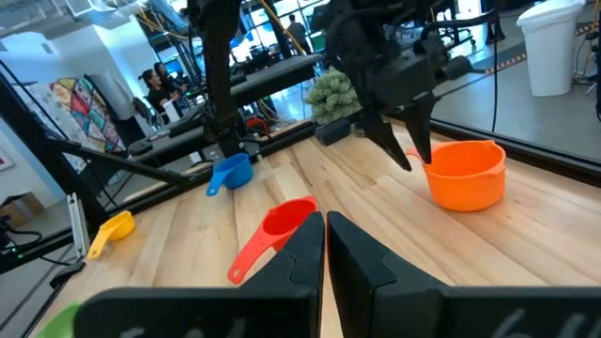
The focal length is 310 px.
which way to nudge the arm for the orange cup located at (455, 177), left or right
Answer: Right
How far away along the pointing direction is the orange cup located at (455, 177) from the gripper fingertips?
Answer: 0.208m
